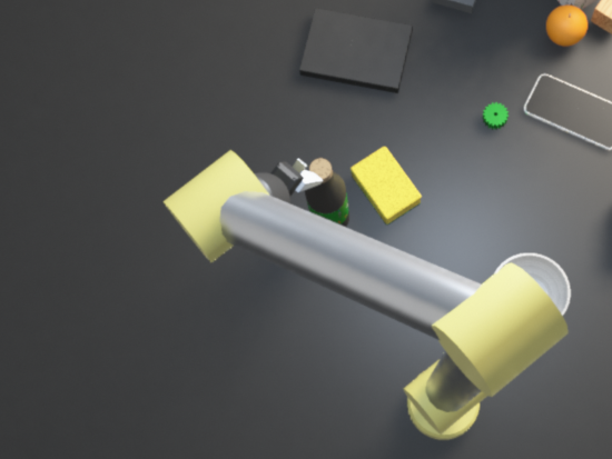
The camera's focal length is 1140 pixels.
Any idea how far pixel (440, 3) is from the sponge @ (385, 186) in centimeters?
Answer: 34
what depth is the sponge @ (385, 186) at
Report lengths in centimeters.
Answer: 176
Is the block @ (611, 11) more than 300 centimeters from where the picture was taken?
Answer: Nope.
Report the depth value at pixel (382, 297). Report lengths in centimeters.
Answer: 103
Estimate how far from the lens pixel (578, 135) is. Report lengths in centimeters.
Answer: 179
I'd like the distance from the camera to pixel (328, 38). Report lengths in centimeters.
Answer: 185
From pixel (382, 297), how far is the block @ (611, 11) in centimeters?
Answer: 97
